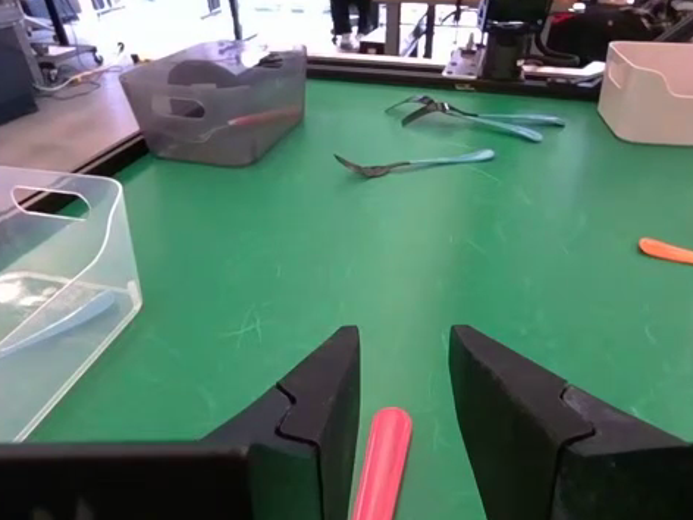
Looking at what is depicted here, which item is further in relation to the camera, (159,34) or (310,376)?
(159,34)

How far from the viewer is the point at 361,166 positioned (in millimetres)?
491

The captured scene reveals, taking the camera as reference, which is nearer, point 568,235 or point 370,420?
point 370,420

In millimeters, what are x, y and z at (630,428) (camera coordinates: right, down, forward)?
(37, 22, 60)

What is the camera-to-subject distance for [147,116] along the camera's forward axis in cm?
48.1

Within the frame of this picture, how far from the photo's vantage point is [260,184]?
0.462m

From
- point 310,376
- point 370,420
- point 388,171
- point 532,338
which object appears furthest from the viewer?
point 388,171

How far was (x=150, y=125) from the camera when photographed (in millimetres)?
488

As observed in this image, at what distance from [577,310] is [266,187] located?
29.3 cm

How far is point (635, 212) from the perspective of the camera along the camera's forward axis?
40.6 centimetres

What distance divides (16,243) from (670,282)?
462mm

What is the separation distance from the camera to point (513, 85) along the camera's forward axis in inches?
26.33

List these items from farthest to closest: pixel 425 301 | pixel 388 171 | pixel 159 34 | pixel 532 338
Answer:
pixel 159 34
pixel 388 171
pixel 425 301
pixel 532 338

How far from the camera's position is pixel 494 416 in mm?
79

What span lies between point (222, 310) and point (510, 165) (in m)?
0.332

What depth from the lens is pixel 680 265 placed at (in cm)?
34.4

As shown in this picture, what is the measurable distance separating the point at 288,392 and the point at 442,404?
7.74 inches

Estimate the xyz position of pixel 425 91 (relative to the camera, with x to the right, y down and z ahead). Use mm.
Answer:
(115, -245, 692)

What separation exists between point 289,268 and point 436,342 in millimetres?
124

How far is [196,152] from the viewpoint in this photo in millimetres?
492

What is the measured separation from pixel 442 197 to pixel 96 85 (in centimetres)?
379.7

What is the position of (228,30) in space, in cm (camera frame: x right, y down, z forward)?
(-103.3, -201.0, 419.3)
